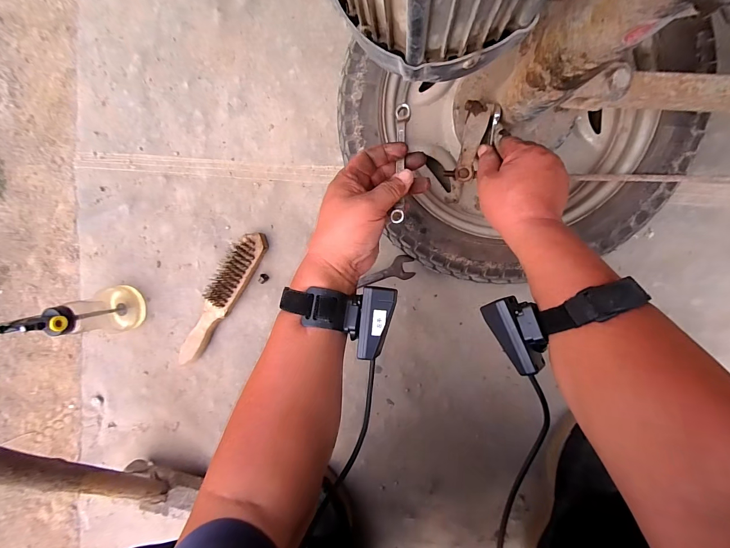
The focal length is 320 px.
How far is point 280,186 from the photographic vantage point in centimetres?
51.3

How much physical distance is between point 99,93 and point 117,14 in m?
0.125

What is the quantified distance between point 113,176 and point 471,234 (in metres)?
0.580

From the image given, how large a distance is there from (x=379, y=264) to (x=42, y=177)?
59.5 centimetres

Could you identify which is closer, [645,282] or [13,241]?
[645,282]

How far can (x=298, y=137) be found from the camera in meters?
0.504

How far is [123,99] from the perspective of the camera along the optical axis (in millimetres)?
523

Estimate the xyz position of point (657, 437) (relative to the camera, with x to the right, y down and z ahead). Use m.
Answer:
(0.169, 0.094, 0.186)

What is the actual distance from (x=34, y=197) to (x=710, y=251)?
105.3cm

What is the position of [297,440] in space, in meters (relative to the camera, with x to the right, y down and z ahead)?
(-0.056, 0.137, 0.265)

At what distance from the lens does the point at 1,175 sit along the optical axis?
1.812ft

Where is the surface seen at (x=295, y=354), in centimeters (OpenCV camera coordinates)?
(-6.1, 7.1, 28.2)

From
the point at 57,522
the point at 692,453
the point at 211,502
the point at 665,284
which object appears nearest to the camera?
the point at 692,453

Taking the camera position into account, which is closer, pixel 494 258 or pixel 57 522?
pixel 494 258

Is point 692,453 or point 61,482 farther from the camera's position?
point 61,482

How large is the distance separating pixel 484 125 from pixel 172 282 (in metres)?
0.529

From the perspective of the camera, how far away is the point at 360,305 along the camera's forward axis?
307 mm

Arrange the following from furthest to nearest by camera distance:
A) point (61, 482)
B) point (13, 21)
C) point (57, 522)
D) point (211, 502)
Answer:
1. point (57, 522)
2. point (13, 21)
3. point (61, 482)
4. point (211, 502)

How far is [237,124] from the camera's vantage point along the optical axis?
0.510m

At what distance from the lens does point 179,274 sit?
1.789 ft

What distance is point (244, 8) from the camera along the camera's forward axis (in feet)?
1.629

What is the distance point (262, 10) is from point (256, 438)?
0.590 meters

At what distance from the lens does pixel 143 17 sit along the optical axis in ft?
1.667
